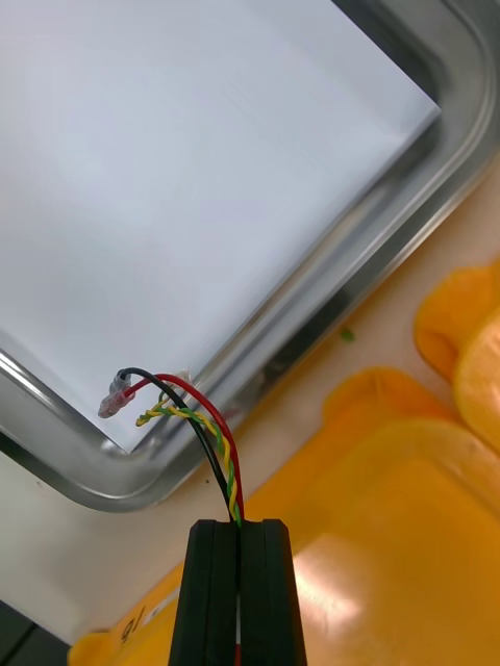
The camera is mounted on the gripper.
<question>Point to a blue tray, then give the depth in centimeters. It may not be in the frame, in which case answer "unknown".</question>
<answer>unknown</answer>
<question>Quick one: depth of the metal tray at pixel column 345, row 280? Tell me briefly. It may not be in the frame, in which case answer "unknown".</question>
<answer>From the lens, the metal tray at pixel column 345, row 280 is about 16.4cm away.</answer>
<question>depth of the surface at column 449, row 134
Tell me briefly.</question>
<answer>The range from the camera to the surface at column 449, row 134 is 15.5cm.</answer>
